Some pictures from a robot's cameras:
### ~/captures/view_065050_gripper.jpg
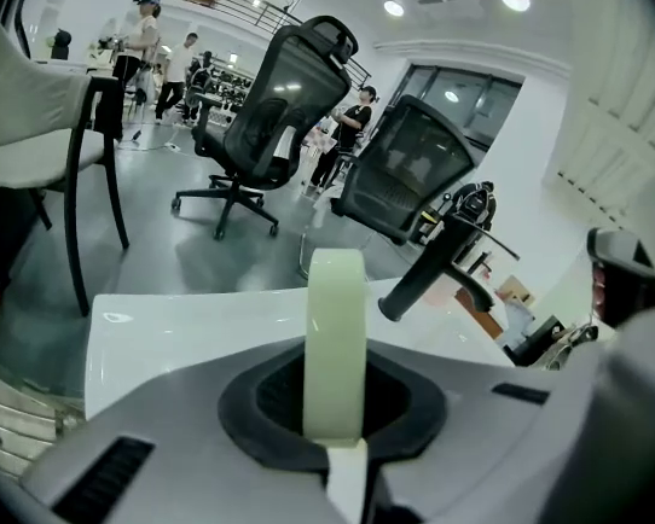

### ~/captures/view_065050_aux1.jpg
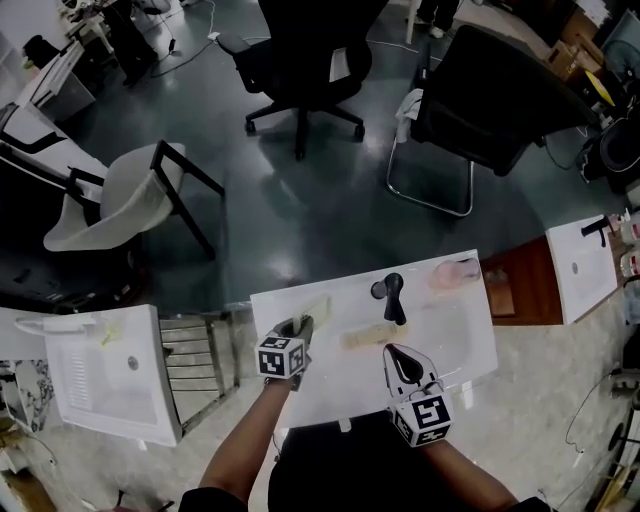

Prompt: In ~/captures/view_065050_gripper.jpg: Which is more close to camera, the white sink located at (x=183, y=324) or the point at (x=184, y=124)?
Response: The white sink located at (x=183, y=324)

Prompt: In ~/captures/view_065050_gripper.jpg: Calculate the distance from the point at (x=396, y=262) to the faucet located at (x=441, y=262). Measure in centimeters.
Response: 187.1 centimeters

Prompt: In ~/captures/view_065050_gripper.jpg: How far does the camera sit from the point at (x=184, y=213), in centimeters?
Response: 87.5 centimeters

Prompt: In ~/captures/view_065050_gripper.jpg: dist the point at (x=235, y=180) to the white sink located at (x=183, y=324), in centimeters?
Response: 104.9 centimeters

